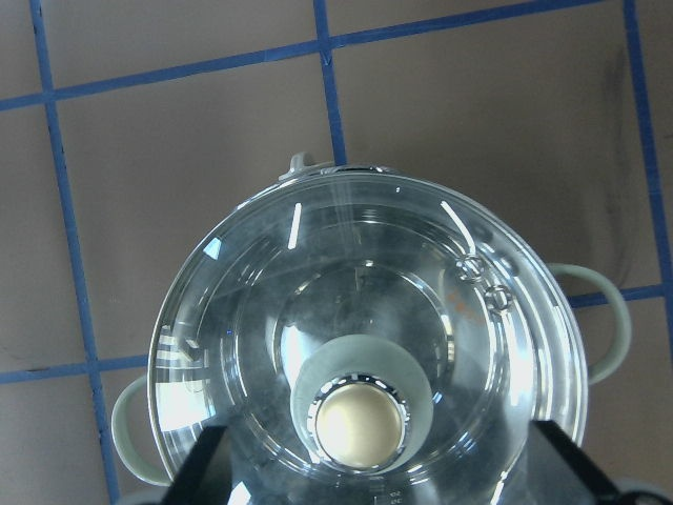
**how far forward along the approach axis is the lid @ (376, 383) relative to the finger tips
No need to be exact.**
5 cm

